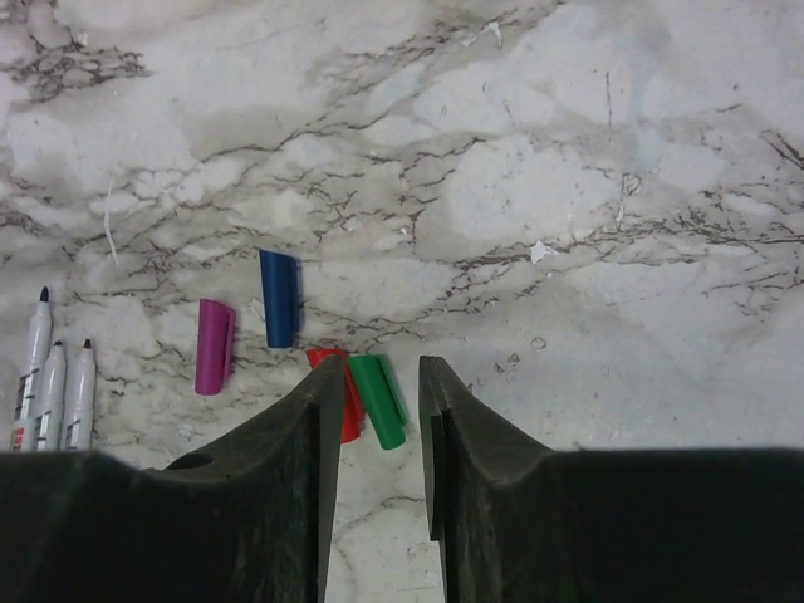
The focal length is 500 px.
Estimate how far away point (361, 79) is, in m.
0.205
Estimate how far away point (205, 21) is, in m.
0.213
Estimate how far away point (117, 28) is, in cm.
21.9
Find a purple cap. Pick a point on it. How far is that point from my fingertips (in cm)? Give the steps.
Where the fingertips would meet: pixel (381, 364), depth ≈ 14.9 cm
Purple cap: pixel (215, 346), depth ≈ 21.3 cm
Ahead = object depth - fingertip depth = 21.3 - 14.9 = 6.4 cm
Right of the fingertips ≈ -7.5 cm
Down from the fingertips ≈ 0.0 cm
Total distance = sqrt(ahead^2 + right^2 + down^2) = sqrt(6.4^2 + (-7.5)^2 + 0.0^2) = 9.9 cm
